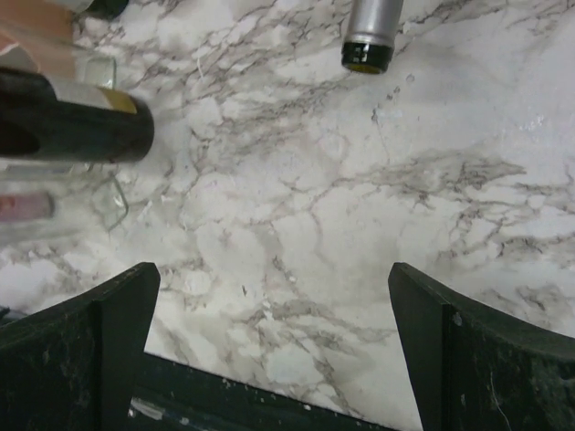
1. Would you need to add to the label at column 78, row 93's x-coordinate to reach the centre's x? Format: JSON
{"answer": "yes"}
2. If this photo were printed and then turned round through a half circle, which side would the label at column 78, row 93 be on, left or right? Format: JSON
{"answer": "right"}
